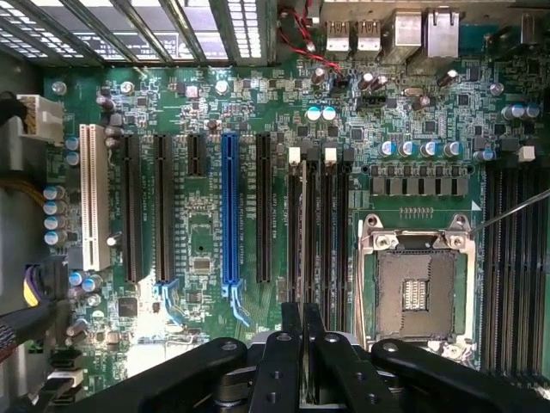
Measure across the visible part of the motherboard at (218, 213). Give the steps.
Physical span ≈ 26.6 cm
Opposite edges: (63, 223), (485, 196)
Span in the image = sqrt((485 - 63)^2 + (223 - 196)^2) = 423 px
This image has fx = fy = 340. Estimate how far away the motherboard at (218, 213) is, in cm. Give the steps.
Depth = focal length * physical span / span in the image = 340 * 26.6 / 423 = 21.4 cm
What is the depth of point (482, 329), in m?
0.216
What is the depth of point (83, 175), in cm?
19.4
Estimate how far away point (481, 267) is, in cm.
21.4
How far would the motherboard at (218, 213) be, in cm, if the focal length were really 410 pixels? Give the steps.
Depth = focal length * physical span / span in the image = 410 * 26.6 / 423 = 25.8 cm
